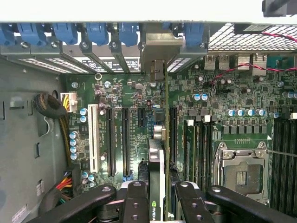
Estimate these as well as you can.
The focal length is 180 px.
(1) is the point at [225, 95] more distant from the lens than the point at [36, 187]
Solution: yes
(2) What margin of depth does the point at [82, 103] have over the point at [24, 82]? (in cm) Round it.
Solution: approximately 7 cm
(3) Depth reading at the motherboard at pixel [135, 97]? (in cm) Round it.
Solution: approximately 24 cm
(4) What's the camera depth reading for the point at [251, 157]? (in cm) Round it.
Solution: approximately 25 cm
